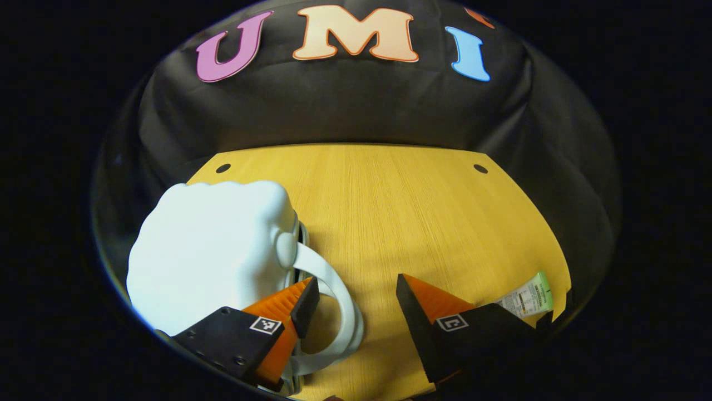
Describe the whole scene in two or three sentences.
A fisheye view shows a light wooden table in front of a dark cloth backdrop, with the colourful letters U, M and I along the top. A bulky pale object with a scalloped edge and a curved handle is on the left, and a small white and green item is partly hidden on the right. Two black and orange gripper fingers with square markers reach in from the bottom.
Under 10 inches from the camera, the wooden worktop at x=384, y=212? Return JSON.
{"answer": false}
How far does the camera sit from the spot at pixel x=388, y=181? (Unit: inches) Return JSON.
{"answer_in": 16.9}
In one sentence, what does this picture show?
A gripper with black and orange fingers is at a wooden table beside a large pale object with a curved handle, with colourful letters on the dark backdrop behind.
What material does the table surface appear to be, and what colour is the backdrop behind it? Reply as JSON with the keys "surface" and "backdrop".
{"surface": "wood", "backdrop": "black"}
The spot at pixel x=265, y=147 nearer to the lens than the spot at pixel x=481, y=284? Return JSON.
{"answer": false}
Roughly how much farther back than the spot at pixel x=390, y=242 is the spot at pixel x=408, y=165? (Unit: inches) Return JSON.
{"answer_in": 7.5}
